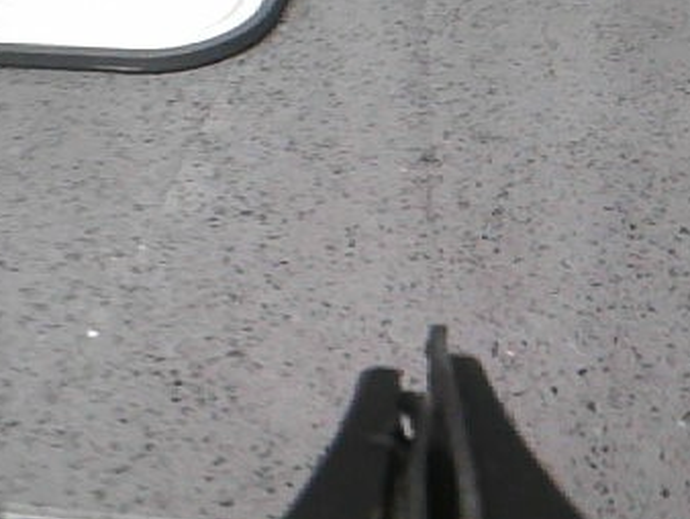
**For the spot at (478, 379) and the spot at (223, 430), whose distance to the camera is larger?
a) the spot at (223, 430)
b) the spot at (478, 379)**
a) the spot at (223, 430)

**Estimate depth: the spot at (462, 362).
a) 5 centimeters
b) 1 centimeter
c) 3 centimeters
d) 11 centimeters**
d) 11 centimeters

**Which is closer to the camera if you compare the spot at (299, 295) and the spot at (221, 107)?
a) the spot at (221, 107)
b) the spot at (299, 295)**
b) the spot at (299, 295)

